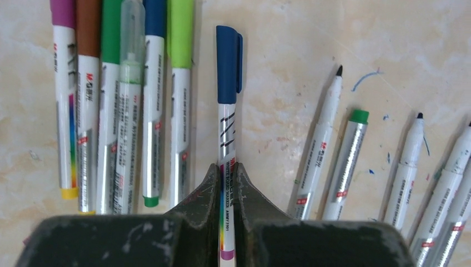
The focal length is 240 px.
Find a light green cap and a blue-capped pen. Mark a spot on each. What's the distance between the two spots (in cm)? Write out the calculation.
Light green cap: pixel (179, 12), depth ≈ 12.7 cm
Blue-capped pen: pixel (228, 36), depth ≈ 12.7 cm
Offset across the image ≈ 2.9 cm
Depth offset = 12.7 - 12.7 = 0.0 cm
Straight-line distance = √(offset across the image² + depth offset²) = √(2.9² + 0.0²) = 2.9 cm
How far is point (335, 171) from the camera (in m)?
0.15
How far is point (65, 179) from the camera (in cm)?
14.2
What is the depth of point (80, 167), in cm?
14.1
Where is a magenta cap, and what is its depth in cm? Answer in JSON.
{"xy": [64, 13], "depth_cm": 12.6}
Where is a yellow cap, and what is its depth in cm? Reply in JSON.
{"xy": [69, 192], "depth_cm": 14.4}
